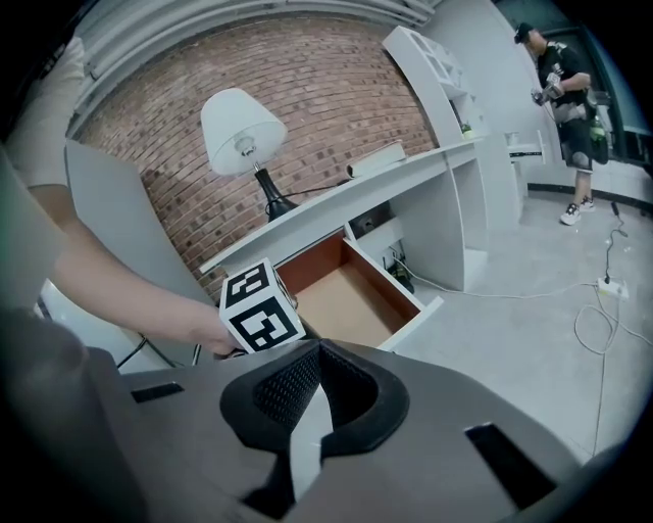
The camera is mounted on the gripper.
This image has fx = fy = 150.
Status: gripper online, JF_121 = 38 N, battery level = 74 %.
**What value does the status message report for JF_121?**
38 N

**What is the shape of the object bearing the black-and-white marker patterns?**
A cube

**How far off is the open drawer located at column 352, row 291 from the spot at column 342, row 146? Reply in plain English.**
About 36.1 in apart.

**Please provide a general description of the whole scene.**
The photo shows an indoor room with a brick wall and a white desk, on which a table lamp stands beside an open, empty drawer. An arm reaches in from the left near a cube bearing black-and-white markers, and a person in dark clothing and a cap stands at the right. A white cable and a power strip lie on the pale floor.

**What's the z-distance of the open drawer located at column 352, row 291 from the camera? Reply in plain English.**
The camera is 16.4 in from the open drawer located at column 352, row 291.

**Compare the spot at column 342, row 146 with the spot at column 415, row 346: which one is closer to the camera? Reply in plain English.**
The spot at column 415, row 346 is closest.

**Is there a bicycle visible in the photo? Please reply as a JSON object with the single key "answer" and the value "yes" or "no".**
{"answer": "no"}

